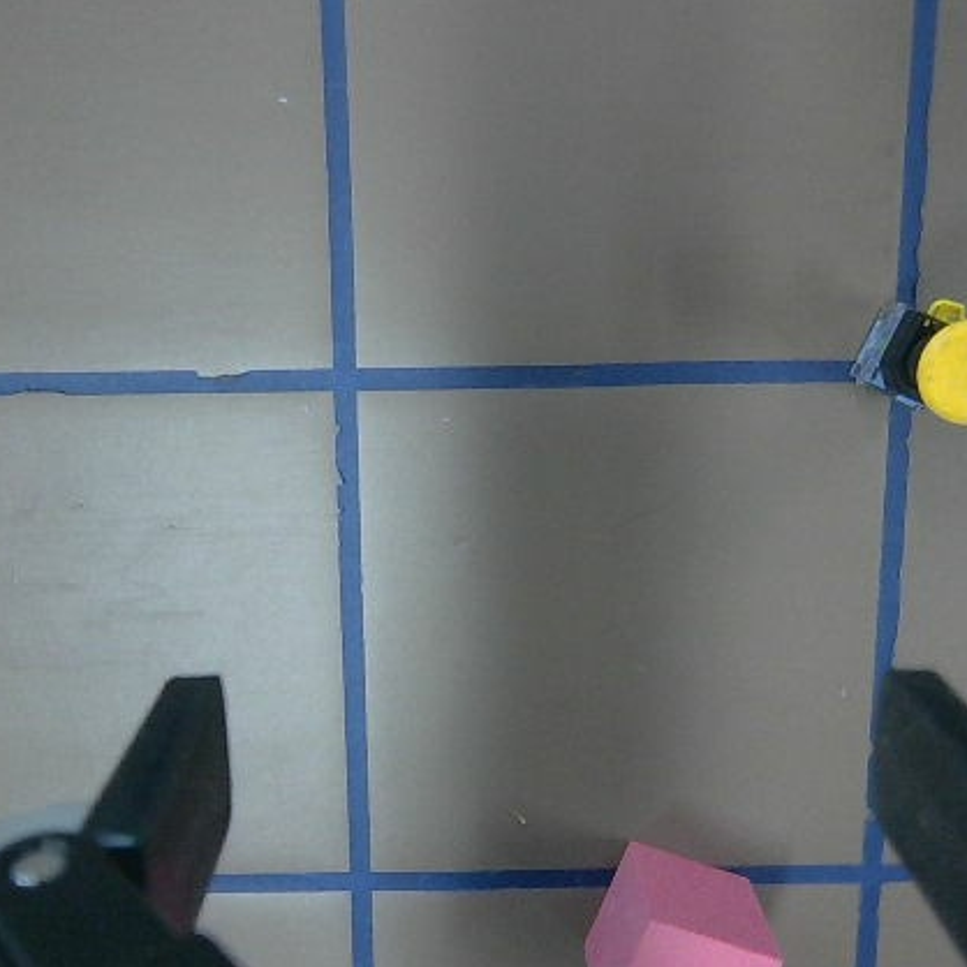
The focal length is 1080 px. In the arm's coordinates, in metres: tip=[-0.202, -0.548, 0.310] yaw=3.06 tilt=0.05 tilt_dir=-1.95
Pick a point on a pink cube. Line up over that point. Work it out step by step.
Pink cube: pixel (681, 921)
Spot straight below the gripper: (504, 412)
Error right in the picture ≈ 0.070 m
Error up in the picture ≈ -0.205 m
Picture right, in the arm's axes = (cos(yaw), sin(yaw)) = (cos(3.06), sin(3.06)) = (-0.997, 0.082)
Picture up, in the arm's axes = (-sin(yaw), cos(yaw)) = (-0.082, -0.997)
Move = error right × picture right + error up × picture up = 0.070 × (-0.997, 0.082) + (-0.205) × (-0.082, -0.997) = (-0.053, 0.210) m
New position = tip + move = (-0.202, -0.548) + (-0.053, 0.210) = (-0.255, -0.338) m
Distance to move = √((-0.053)² + 0.210²) = 0.217 m
Lined up before moving (within 0.02 m)? 0.217 ≥ 0.02, so no
